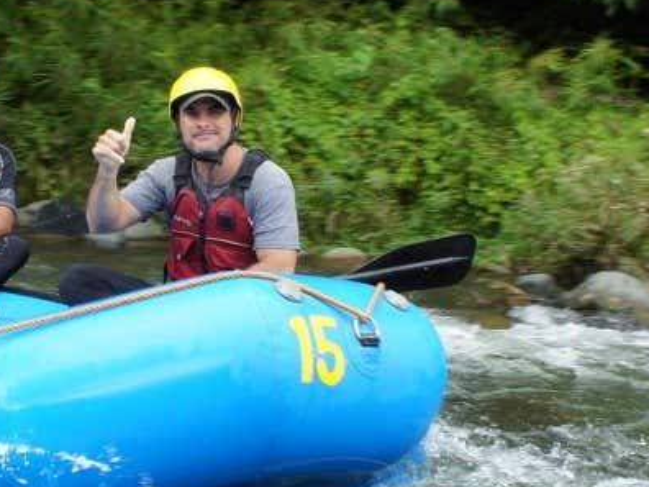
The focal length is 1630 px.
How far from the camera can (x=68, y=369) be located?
3716 mm

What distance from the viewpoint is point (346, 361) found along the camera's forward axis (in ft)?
12.6

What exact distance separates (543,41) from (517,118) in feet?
5.90

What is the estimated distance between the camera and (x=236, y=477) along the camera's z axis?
3786mm

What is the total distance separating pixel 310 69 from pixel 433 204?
1316 mm

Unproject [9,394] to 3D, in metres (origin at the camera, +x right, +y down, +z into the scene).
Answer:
(-0.73, 0.35, 3.74)

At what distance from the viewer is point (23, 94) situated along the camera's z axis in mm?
9650

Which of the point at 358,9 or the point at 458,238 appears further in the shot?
the point at 358,9

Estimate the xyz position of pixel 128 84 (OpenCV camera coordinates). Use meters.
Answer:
(-1.16, -0.94, 9.57)

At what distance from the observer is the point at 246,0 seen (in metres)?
11.4

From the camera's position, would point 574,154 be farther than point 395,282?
Yes

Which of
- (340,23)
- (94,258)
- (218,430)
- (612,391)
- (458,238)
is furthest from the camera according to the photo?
(340,23)

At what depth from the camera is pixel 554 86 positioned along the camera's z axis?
985cm

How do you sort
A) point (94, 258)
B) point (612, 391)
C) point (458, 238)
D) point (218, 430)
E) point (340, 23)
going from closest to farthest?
point (218, 430) < point (458, 238) < point (612, 391) < point (94, 258) < point (340, 23)

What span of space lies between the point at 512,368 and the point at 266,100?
3540 mm

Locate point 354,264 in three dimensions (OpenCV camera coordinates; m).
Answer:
(0.15, 0.11, 8.23)

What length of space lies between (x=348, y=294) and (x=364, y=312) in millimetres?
110

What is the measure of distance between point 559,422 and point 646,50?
501 cm

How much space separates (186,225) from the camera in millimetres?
4768

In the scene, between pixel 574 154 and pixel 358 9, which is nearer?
pixel 574 154

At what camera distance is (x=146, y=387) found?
12.0 feet

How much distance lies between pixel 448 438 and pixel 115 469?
1.56 m

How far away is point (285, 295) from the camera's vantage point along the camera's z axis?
151 inches
